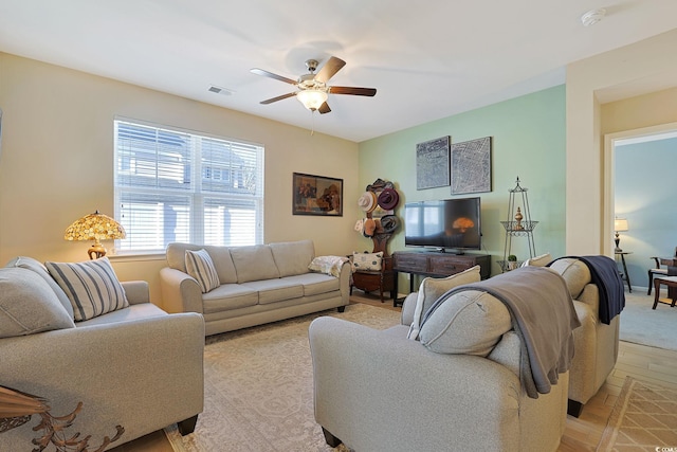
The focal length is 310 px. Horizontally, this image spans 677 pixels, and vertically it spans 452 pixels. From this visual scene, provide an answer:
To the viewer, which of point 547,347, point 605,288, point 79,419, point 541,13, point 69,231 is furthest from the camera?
point 69,231

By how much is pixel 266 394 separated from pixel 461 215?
3.10 m

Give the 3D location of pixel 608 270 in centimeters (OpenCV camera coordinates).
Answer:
(187, 31, 214)

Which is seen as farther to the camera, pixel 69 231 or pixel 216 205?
pixel 216 205

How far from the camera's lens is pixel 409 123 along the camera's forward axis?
4812 mm

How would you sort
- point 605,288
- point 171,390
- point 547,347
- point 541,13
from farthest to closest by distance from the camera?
point 541,13 → point 605,288 → point 171,390 → point 547,347

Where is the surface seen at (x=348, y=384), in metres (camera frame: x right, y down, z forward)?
(0.05, 0.73, 1.42)

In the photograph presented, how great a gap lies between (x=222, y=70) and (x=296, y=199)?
86.6 inches

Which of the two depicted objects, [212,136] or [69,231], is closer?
[69,231]

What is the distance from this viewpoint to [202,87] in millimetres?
3555

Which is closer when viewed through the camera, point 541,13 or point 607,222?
point 541,13

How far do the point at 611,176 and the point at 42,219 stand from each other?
589cm

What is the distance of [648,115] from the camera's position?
10.3ft

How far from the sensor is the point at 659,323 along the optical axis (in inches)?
141

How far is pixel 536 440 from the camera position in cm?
121

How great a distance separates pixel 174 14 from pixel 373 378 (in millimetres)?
2807

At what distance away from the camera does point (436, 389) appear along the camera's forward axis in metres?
1.10

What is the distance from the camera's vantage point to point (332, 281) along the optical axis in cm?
402

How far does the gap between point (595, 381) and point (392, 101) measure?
3.36 metres

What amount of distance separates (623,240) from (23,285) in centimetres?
811

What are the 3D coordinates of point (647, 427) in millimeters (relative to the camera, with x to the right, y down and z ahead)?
(1786, 1160, 1780)

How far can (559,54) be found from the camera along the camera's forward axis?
2.87 m

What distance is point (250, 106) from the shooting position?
4121 mm
